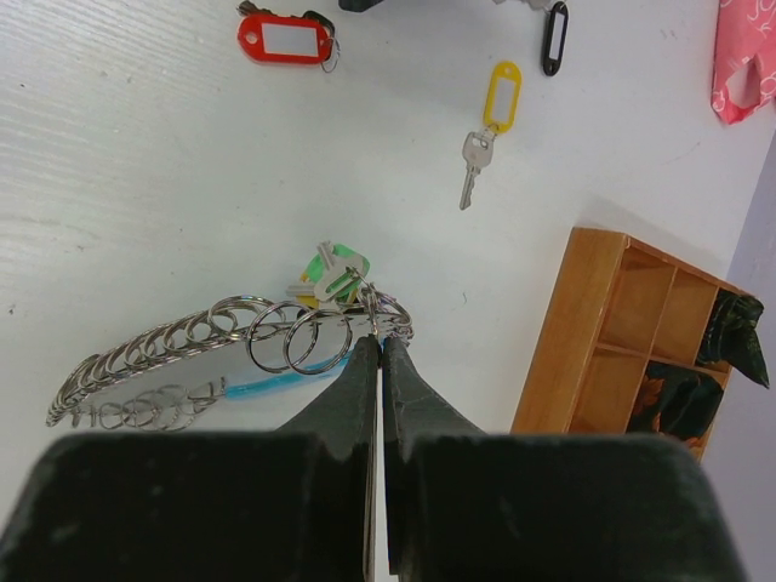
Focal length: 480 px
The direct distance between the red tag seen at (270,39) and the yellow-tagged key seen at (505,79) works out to 16.4 cm.
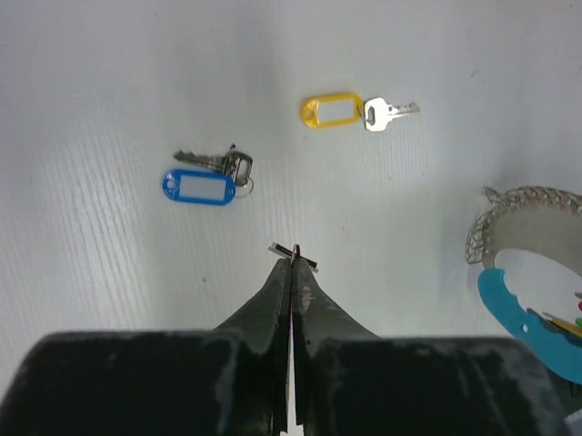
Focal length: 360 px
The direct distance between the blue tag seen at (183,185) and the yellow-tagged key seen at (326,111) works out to 11.6 cm.
